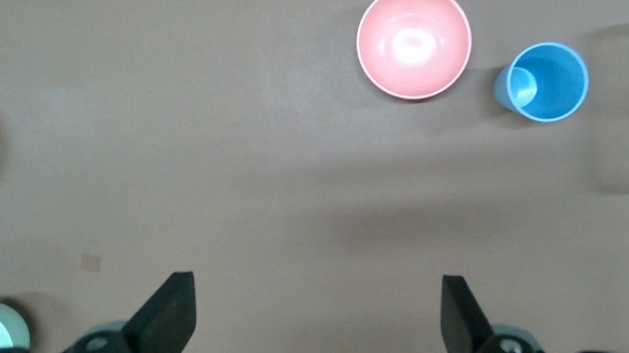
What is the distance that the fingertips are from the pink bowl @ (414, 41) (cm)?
around 42.7 centimetres
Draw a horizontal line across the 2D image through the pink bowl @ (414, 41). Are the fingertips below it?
yes
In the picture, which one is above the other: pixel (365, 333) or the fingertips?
the fingertips
